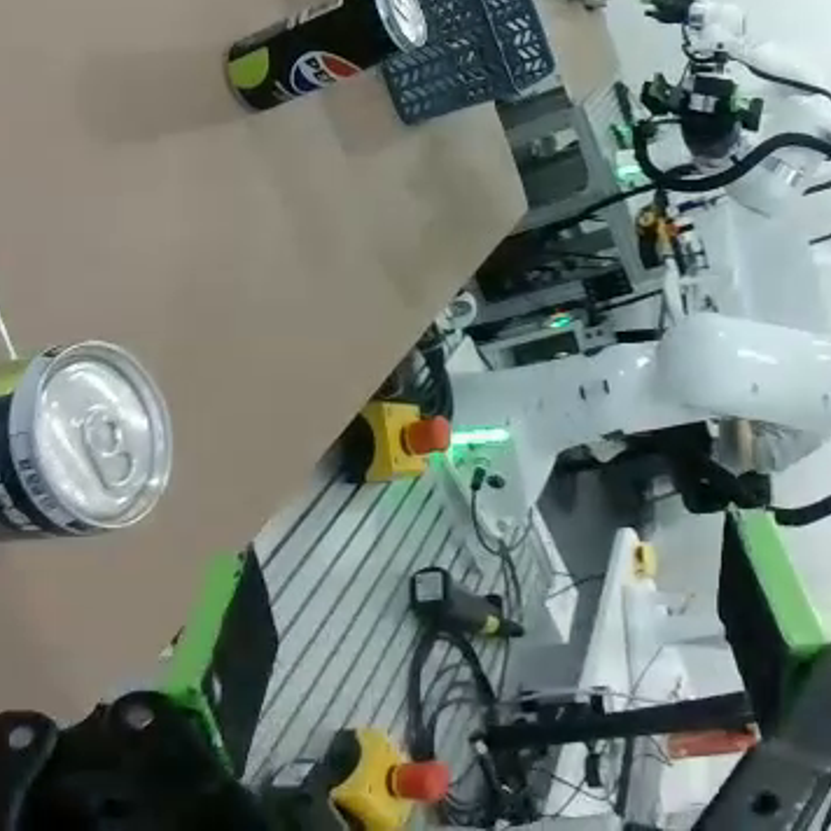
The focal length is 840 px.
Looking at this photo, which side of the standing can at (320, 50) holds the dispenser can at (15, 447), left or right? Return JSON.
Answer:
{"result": "left"}
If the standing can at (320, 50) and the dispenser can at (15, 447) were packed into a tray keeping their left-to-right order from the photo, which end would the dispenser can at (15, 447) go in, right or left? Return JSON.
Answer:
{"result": "left"}
